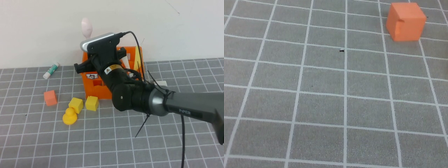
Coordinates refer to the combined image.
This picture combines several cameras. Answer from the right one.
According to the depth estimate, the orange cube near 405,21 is 422 mm from the camera.
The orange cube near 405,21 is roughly 52 mm across.
